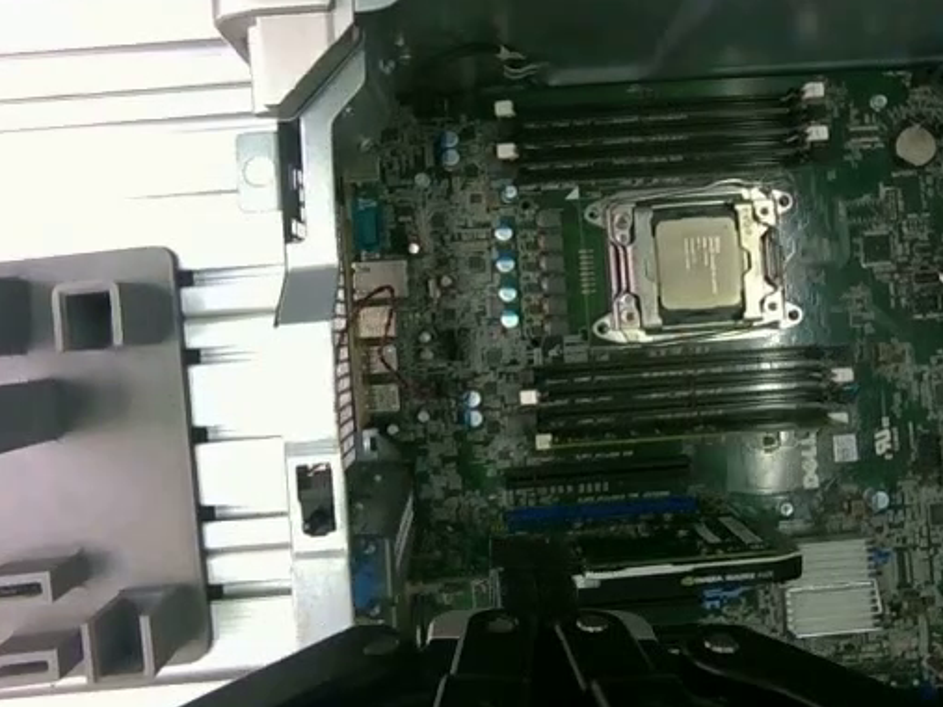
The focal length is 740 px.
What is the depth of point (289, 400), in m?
0.205
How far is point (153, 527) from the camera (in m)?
0.363
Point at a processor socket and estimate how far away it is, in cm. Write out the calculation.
Pixel: (694, 253)
Opposite edges: (610, 269), (777, 257)
Apparent size = √((777 - 610)² + (269 - 257)²) = 167 px
Actual size ≈ 8.1 cm
Depth = focal length · actual size / apparent size = 740 · 8.1 / 167 = 35.9 cm
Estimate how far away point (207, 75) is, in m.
0.377
